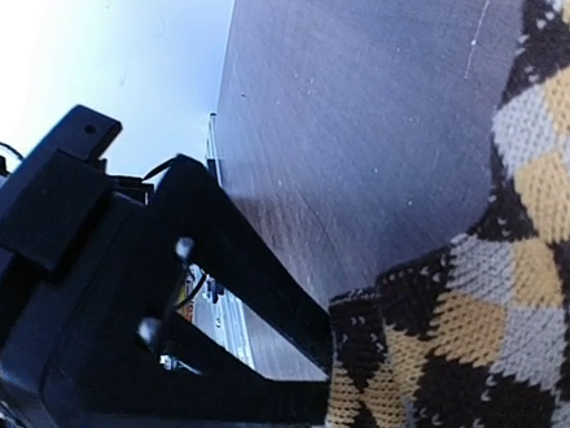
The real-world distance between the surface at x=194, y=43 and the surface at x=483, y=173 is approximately 58.5 cm.
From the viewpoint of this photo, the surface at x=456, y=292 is 7.2 cm away.
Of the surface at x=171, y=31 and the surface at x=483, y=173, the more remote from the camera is the surface at x=171, y=31.
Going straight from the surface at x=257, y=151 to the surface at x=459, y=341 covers 24.9 cm.
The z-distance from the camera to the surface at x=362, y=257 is 13.1 cm.
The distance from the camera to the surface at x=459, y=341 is 6.9 cm.
